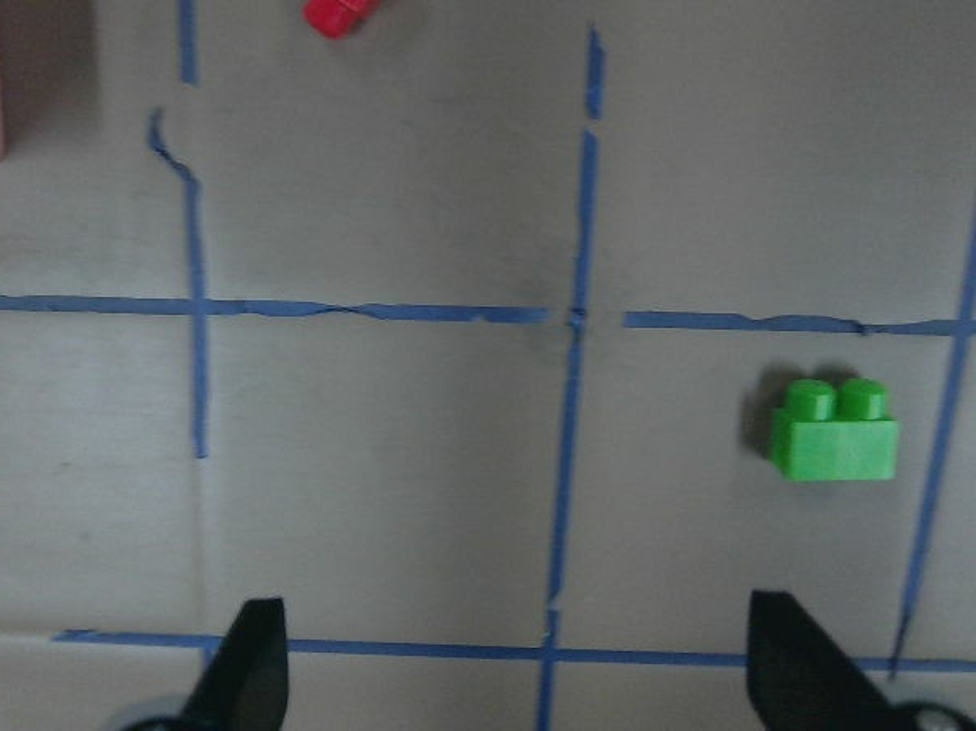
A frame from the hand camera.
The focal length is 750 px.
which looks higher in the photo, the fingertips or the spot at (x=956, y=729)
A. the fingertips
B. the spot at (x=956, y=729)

A

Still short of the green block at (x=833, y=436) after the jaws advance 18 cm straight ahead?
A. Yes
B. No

A

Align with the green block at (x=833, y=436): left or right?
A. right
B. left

A

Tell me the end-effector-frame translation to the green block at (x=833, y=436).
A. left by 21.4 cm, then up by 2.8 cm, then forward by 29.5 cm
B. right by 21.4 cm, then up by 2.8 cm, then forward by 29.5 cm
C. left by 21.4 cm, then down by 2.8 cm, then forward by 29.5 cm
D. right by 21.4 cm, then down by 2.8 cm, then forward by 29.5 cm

D

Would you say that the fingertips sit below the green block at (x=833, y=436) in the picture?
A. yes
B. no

A

